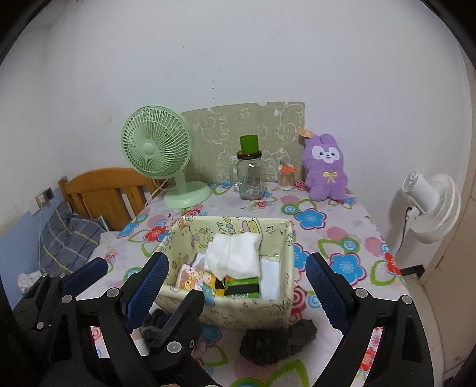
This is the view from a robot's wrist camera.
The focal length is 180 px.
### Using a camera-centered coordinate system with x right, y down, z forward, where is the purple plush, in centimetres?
(25.3, -13.1, 48.3)

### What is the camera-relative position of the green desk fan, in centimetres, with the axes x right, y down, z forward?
(-19.7, -15.5, 40.9)

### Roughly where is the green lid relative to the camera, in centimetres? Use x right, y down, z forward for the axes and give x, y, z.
(3.3, -16.8, 47.6)

